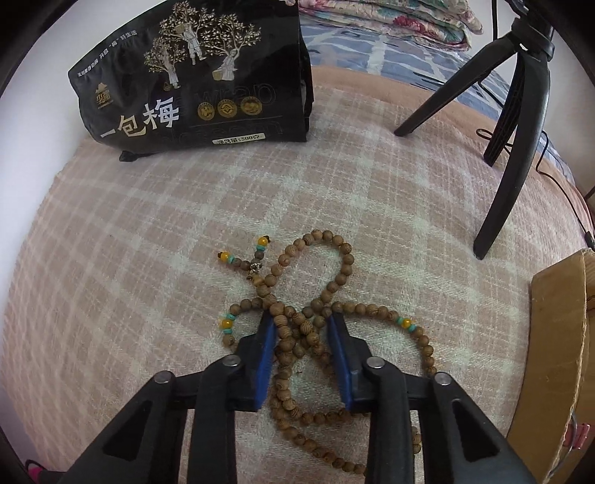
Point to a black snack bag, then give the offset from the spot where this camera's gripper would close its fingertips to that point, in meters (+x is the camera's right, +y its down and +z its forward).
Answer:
(193, 74), offset (-0.079, -0.171, -0.016)

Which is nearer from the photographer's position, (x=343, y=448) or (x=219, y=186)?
(x=343, y=448)

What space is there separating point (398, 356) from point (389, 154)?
0.501 feet

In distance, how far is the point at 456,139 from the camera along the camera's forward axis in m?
0.18

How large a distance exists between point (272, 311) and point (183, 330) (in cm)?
5.8

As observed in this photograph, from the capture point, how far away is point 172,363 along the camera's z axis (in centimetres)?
11.1

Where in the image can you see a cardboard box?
[557, 353]

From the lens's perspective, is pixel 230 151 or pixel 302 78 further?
pixel 230 151

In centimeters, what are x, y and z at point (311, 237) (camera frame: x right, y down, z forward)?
(0.8, -1.2, 13.4)

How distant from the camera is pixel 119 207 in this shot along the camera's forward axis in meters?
0.16

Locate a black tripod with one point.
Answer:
(513, 112)

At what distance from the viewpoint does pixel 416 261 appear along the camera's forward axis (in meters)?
0.13

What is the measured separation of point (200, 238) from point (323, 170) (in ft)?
0.33

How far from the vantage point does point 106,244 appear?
0.14 meters

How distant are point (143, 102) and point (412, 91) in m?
0.31

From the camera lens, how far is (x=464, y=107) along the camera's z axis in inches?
8.22

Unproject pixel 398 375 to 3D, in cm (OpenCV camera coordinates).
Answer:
(3.4, 4.0, 6.6)

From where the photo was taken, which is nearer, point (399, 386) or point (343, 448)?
point (399, 386)

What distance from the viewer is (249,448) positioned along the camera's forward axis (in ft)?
0.30

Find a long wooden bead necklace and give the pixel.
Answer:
[346,260]

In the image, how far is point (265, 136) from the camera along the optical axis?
165 mm
